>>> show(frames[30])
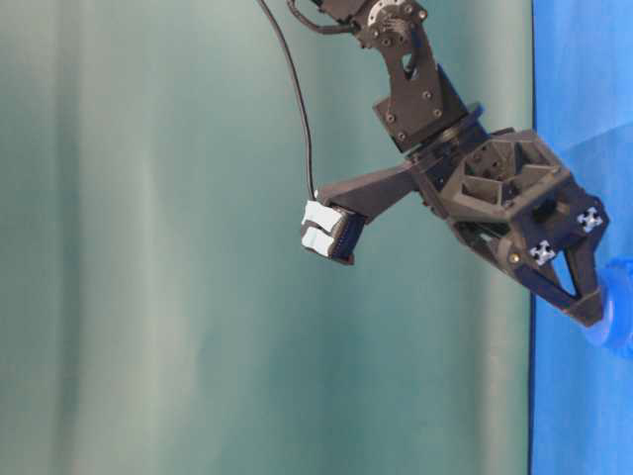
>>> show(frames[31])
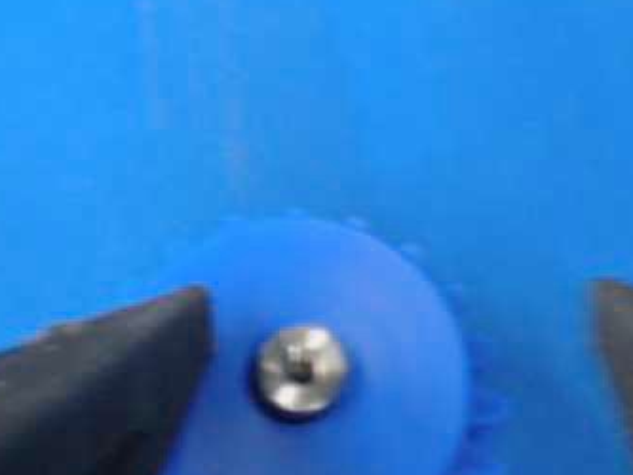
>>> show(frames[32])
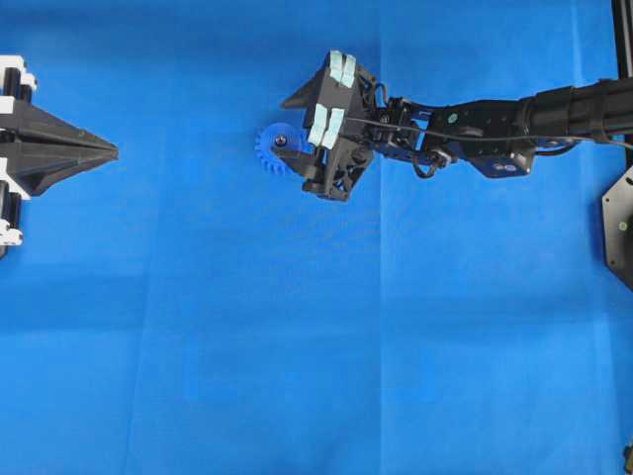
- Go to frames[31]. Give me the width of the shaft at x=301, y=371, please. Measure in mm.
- Around 12 millimetres across.
